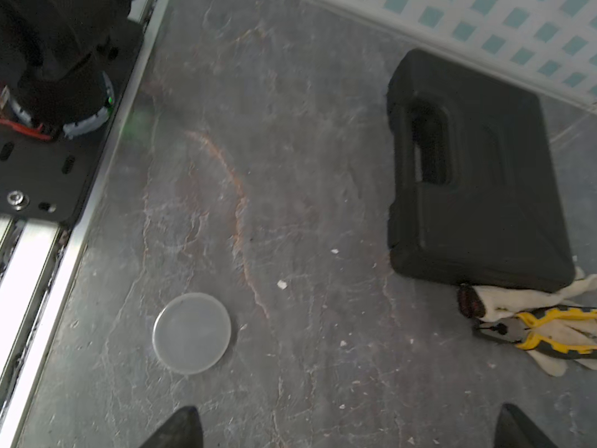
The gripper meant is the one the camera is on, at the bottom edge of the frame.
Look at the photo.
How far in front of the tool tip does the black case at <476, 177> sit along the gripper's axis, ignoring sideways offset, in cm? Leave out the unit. 29.0
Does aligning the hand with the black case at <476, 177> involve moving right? yes
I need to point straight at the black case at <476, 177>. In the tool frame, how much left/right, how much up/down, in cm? 12.2 to the right, 3.9 down
